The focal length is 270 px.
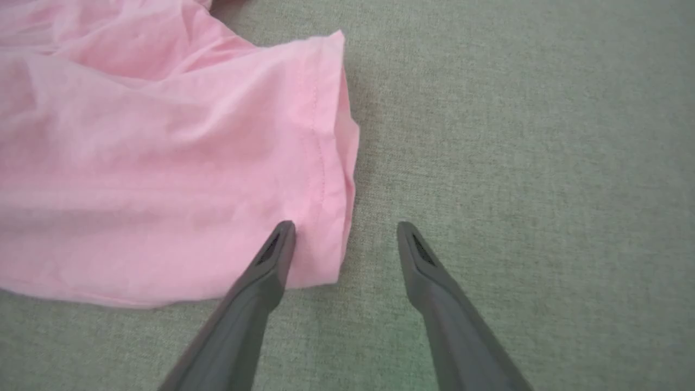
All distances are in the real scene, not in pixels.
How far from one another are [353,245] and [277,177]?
44 mm

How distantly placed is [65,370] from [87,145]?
9.1 cm

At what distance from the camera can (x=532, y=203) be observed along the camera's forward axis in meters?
0.127

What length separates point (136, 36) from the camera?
0.412 ft

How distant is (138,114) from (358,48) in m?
0.119

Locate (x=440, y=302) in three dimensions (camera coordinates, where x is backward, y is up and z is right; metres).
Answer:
(-0.072, -0.029, 0.026)

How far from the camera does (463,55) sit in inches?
6.45

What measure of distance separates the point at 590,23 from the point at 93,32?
12.70 inches

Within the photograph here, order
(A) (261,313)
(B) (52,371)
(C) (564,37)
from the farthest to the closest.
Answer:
(C) (564,37) > (B) (52,371) > (A) (261,313)

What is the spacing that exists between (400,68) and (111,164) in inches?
5.88

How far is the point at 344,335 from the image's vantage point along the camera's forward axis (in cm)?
10.6

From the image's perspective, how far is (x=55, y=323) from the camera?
0.344 feet

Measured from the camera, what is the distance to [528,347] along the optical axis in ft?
0.350

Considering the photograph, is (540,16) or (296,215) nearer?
(296,215)

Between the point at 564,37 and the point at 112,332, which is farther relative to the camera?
the point at 564,37

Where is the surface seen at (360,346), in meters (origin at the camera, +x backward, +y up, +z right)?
(-0.105, -0.060, 0.006)

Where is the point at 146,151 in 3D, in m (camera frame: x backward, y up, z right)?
(-0.106, 0.018, -0.079)

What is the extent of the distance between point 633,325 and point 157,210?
0.210 metres

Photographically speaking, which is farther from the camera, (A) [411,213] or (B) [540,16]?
(B) [540,16]

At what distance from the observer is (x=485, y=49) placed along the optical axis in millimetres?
168

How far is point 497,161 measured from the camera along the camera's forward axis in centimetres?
13.5

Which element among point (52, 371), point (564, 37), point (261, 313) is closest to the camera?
point (261, 313)

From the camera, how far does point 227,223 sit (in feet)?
0.363
